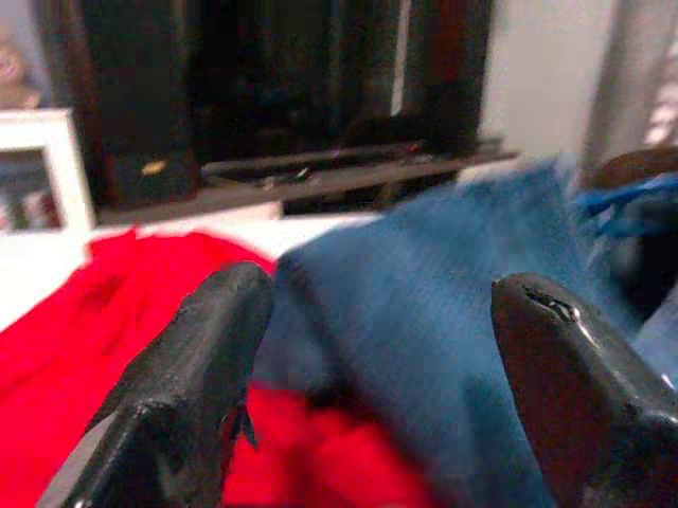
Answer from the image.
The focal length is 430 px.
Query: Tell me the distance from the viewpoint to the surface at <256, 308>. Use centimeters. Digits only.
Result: 9.2
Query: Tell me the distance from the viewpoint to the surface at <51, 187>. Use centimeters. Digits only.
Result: 106.0
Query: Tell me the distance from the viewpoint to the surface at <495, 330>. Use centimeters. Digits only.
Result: 10.1
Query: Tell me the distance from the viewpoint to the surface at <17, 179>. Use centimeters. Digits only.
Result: 102.0
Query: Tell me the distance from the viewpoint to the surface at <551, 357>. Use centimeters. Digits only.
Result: 7.6
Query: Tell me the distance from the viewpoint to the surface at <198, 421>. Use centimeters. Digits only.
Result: 6.4
